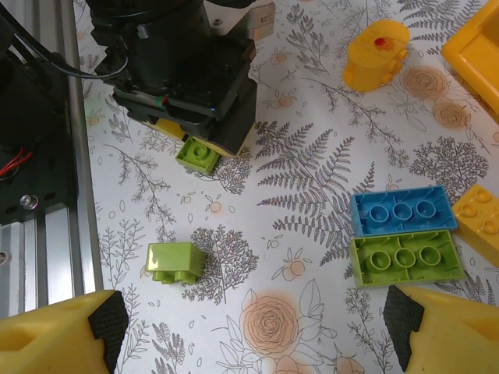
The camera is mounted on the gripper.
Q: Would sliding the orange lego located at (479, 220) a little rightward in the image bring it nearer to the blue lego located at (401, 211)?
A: No.
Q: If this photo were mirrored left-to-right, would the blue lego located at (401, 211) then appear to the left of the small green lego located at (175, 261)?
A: Yes.
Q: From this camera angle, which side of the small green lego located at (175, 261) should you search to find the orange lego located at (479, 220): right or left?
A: Right.
